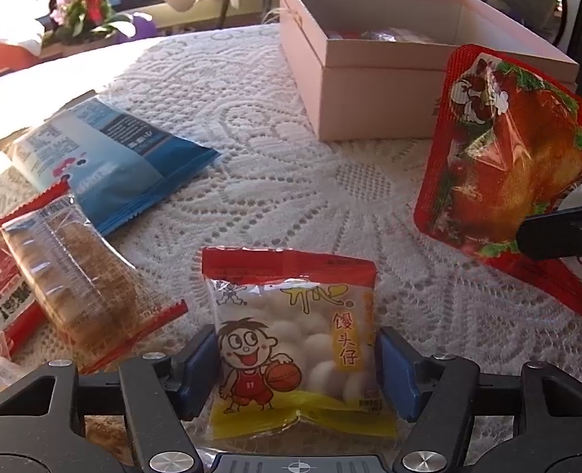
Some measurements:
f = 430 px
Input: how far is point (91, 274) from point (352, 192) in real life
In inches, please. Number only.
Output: 5.5
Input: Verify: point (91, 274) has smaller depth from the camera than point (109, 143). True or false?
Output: true
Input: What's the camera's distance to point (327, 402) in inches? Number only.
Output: 5.0
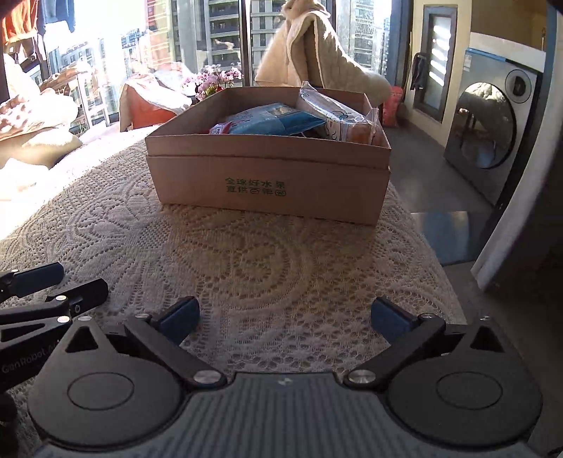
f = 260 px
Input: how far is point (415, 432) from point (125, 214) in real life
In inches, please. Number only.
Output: 10.3
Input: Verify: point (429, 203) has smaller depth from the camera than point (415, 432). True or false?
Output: false
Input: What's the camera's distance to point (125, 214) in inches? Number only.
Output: 8.5
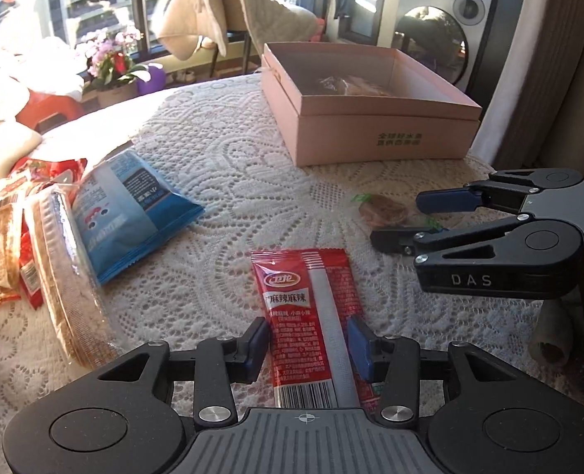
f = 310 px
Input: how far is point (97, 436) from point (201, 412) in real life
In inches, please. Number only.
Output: 1.0
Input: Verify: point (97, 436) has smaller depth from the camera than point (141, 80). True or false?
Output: true
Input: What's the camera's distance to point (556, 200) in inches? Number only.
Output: 5.1
